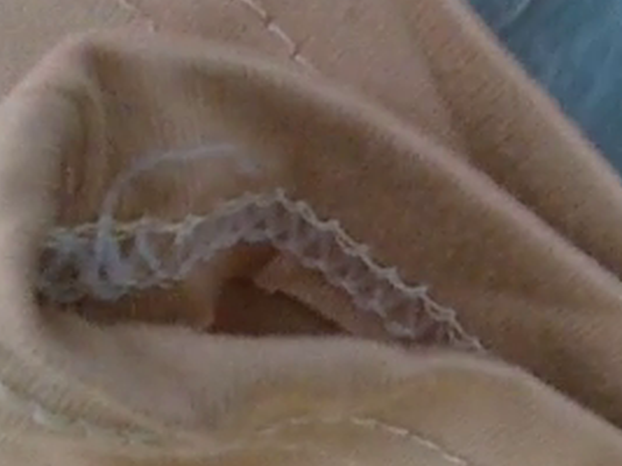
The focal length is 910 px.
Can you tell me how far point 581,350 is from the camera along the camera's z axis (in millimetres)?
71

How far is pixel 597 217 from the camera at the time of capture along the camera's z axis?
0.067 metres

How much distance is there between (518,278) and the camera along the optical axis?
0.225 ft

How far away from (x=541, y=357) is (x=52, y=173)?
0.040 m

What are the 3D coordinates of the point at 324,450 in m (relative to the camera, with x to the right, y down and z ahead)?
(0.001, 0.019, 0.079)

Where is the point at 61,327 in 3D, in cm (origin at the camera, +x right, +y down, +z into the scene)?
(-1.8, 0.7, 6.8)

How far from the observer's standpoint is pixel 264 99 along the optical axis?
6.6 cm

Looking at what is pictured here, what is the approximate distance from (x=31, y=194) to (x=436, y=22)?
31mm

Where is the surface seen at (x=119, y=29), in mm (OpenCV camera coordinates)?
(-14, -15, 68)

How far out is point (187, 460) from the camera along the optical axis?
0.269 feet

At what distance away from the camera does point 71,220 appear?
0.067m

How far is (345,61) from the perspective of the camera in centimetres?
6.6

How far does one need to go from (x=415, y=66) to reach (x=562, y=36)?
10 millimetres

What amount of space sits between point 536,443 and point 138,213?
0.037 m

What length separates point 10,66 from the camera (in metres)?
0.071

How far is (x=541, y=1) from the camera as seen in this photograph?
0.062m
